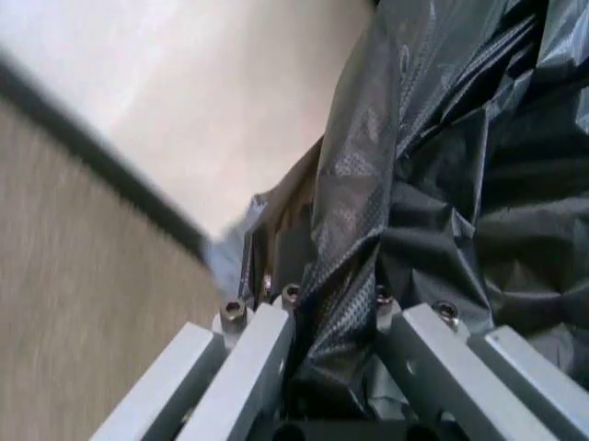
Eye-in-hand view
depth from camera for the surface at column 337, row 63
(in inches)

12.5 inches

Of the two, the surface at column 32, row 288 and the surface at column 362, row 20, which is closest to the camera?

the surface at column 362, row 20

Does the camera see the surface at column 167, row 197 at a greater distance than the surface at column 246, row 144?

yes

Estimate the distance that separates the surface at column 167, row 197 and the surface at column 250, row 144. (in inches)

6.5 inches

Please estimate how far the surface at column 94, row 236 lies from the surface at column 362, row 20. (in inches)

15.8 inches

